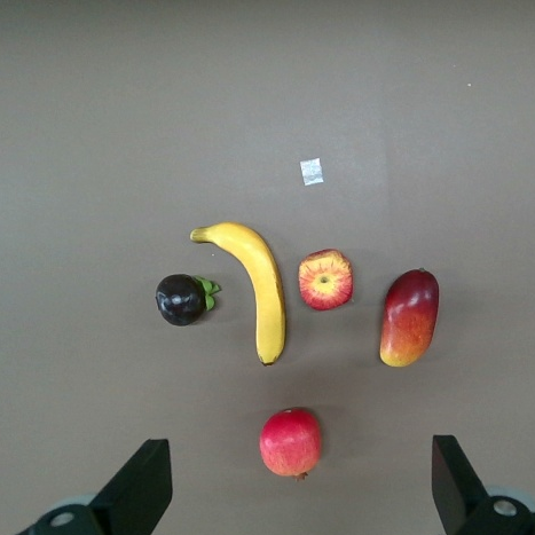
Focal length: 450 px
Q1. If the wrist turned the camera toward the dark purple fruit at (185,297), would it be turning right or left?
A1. Left.

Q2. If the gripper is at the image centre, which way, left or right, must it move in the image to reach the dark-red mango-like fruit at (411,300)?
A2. Right.

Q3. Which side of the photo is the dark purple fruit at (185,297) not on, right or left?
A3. Right.

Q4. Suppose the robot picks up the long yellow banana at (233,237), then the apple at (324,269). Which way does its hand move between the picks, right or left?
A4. Right.

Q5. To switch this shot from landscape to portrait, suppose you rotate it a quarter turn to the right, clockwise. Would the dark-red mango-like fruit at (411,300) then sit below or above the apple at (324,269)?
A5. Below.

